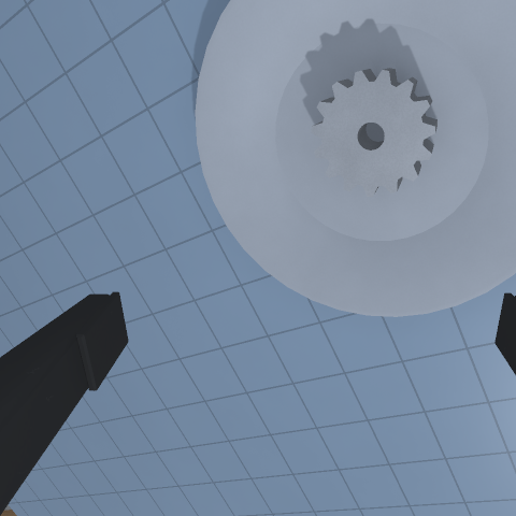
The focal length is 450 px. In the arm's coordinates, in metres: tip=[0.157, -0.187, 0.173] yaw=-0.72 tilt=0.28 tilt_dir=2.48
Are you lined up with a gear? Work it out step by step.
Gear: pixel (355, 141)
Spot straight below the gripper: (385, 181)
Gap right in the image ≈ -0.013 m
Gap up in the image ≈ 0.025 m
Image right, in the arm's axes = (cos(yaw), sin(yaw)) = (cos(-0.72), sin(-0.72)) = (0.752, -0.659)
Image up, in the arm's axes = (-sin(yaw), cos(yaw)) = (0.659, 0.752)
Move = gap right × image right + gap up × image up = -0.013 × (0.752, -0.659) + 0.025 × (0.659, 0.752) = (0.007, 0.027) m
New position = tip + move = (0.157, -0.187) + (0.007, 0.027) = (0.164, -0.160) m
Distance to move = √(0.007² + 0.027²) = 0.028 m
Lined up (within 0.02 m)? 0.028 ≥ 0.02, so no
